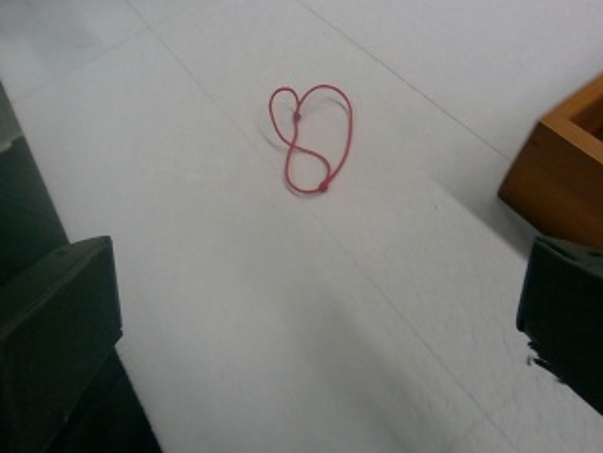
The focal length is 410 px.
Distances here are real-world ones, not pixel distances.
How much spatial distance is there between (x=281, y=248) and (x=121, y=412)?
9.8cm

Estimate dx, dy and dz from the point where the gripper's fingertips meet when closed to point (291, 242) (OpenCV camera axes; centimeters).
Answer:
(-0.8, 0.1, 8.1)

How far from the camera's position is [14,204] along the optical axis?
0.289m

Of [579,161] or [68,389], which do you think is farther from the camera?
[579,161]

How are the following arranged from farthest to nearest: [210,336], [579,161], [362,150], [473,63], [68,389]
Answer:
1. [473,63]
2. [362,150]
3. [210,336]
4. [579,161]
5. [68,389]

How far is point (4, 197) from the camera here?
295mm

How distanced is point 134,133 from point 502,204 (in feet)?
0.661

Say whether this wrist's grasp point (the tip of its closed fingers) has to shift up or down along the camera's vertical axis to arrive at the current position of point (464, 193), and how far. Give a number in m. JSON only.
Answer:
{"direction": "up", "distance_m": 0.022}

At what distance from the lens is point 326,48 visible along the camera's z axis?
254mm

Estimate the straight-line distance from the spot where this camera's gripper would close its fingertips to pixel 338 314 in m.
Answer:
0.071

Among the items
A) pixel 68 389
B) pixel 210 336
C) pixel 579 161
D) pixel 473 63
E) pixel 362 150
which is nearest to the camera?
pixel 68 389

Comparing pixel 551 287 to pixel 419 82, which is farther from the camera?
pixel 419 82

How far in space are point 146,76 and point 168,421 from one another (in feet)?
0.679

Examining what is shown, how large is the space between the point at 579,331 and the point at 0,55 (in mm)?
373

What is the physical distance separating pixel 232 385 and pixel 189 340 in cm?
2.8

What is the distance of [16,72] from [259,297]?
248mm

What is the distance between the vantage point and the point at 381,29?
0.840 feet

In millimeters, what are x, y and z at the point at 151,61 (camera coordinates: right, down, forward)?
(-100, -110, 267)

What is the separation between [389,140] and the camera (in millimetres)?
215

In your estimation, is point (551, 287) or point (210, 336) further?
point (210, 336)

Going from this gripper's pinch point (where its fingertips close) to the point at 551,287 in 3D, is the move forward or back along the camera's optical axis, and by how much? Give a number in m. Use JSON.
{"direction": "back", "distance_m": 0.028}

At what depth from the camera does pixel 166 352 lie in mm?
177

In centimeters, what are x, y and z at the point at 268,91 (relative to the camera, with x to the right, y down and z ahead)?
(-2.0, -8.0, 24.1)

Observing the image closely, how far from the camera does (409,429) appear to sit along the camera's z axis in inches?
6.01

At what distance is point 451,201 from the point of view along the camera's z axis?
0.195 m

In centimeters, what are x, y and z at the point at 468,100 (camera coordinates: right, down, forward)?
(8.9, -6.7, 22.3)

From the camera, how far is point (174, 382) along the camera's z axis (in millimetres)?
170
